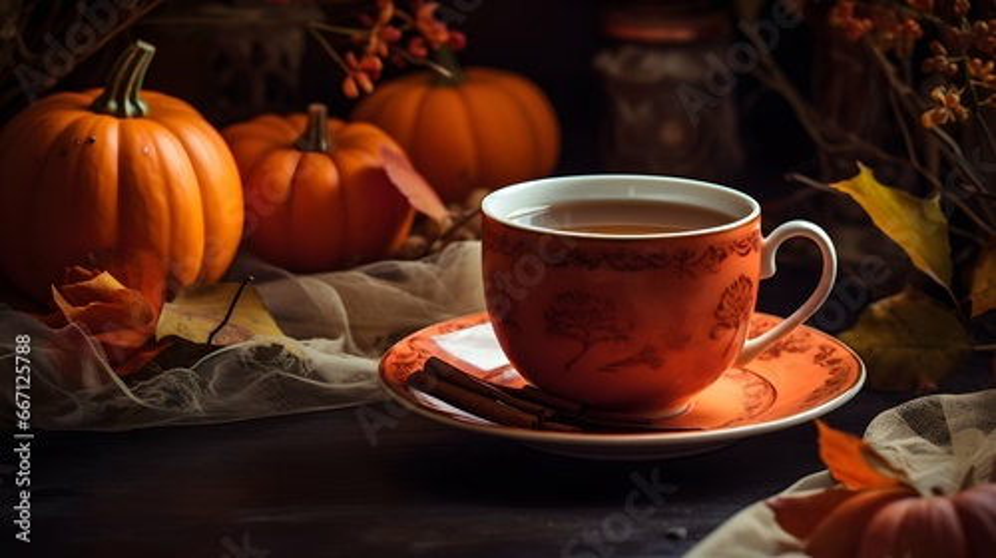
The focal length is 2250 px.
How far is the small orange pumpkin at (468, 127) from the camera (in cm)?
109.6
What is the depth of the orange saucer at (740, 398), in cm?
82.9
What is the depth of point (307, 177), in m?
1.001
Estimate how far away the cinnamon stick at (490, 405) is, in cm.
81.2
